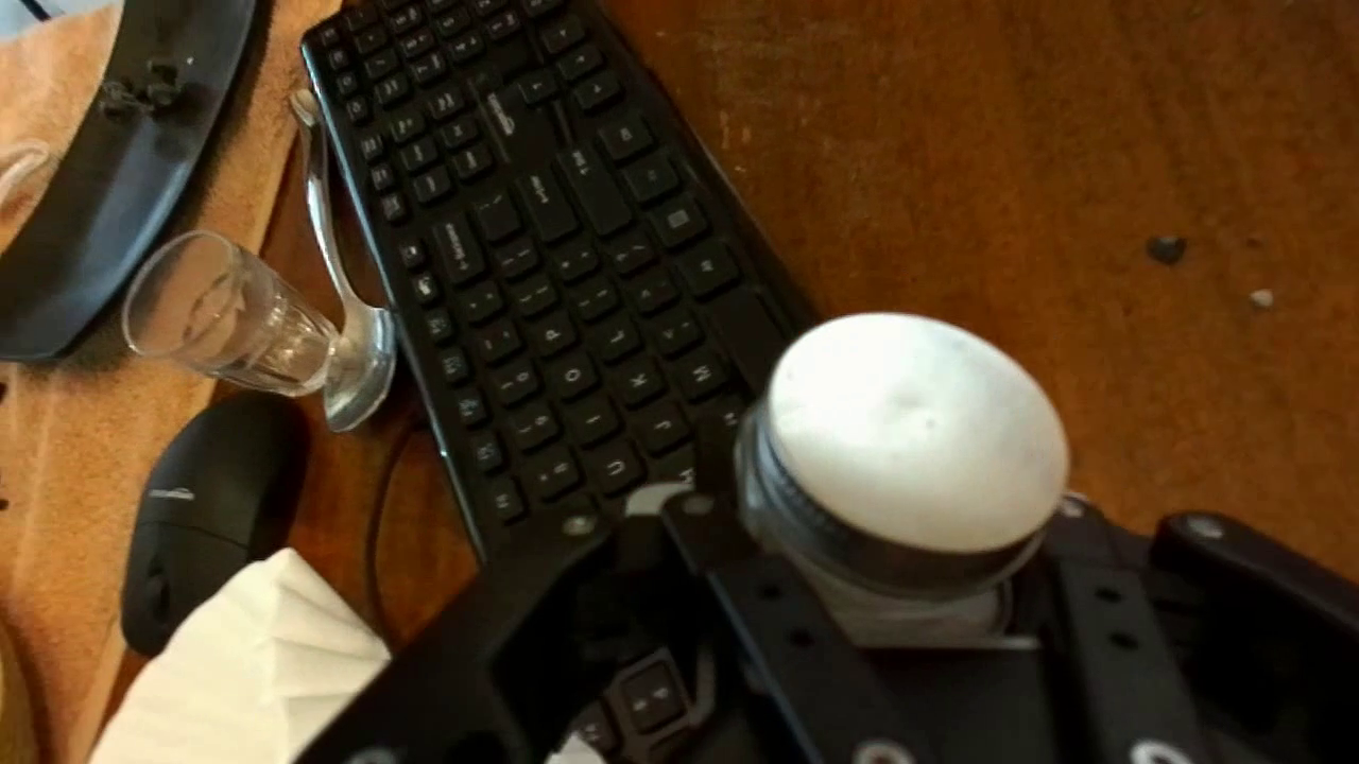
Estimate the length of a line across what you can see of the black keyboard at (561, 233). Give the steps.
True size ≈ 13.7 cm
Edges: (387, 295), (722, 176)
Apparent size = √((722 - 387)² + (295 - 176)²) = 356 px
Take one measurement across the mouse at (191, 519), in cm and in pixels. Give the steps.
True size ≈ 5.8 cm
Edges: (139, 506), (283, 544)
Apparent size = √((283 - 139)² + (544 - 506)²) = 149 px
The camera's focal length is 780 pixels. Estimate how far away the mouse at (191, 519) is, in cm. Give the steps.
Depth = focal length · true size / apparent size = 780 · 5.8 / 149 = 30.4 cm
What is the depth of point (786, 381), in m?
0.123
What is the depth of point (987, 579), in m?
0.109
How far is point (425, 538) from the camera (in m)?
0.285
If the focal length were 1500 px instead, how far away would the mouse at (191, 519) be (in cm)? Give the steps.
Depth = focal length · true size / apparent size = 1500 · 5.8 / 149 = 58.4 cm
